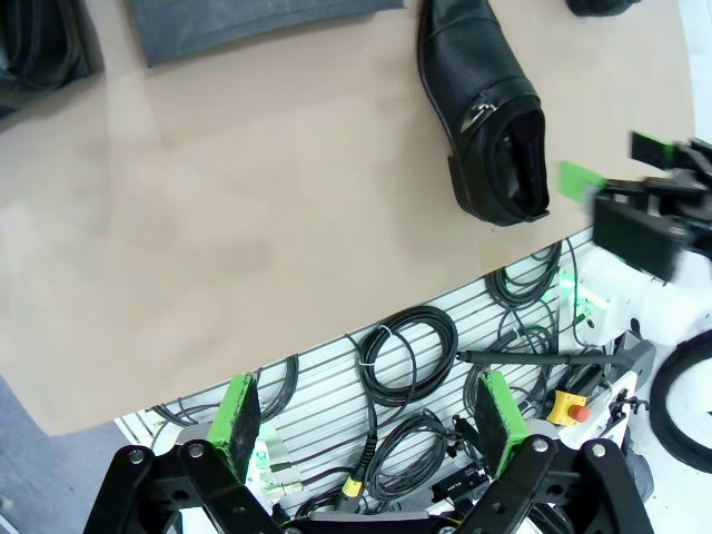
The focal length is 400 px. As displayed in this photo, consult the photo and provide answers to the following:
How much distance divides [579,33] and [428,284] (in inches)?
15.84

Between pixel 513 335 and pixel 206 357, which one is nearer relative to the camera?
pixel 206 357

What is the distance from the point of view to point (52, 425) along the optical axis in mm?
349

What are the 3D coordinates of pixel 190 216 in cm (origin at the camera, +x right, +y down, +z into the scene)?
(-15.0, -4.9, 34.4)

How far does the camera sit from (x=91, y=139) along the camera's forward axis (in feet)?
0.95

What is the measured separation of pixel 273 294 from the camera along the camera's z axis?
1.295 ft

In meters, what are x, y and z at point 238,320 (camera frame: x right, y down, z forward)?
(-0.117, 0.051, 0.391)

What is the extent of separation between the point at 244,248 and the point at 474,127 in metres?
0.24

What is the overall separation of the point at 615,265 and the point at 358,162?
0.63 metres

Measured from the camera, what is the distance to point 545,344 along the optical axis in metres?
0.77

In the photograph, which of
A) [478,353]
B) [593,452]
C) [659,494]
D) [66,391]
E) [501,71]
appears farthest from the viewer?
[659,494]

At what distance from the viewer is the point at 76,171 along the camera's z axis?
0.963ft

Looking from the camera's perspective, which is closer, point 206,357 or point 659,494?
point 206,357

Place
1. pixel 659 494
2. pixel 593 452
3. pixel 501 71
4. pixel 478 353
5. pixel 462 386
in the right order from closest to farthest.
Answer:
pixel 593 452, pixel 501 71, pixel 478 353, pixel 462 386, pixel 659 494

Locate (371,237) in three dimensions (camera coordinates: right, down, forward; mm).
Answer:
(16, -34, 410)

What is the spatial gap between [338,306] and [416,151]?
0.18 metres

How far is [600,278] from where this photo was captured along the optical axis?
69.3 centimetres

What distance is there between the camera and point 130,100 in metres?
0.29

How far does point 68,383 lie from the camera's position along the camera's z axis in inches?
13.59

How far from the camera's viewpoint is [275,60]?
1.063 ft

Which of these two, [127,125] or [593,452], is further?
[127,125]

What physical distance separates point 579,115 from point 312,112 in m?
0.36

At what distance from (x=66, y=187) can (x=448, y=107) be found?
0.37m
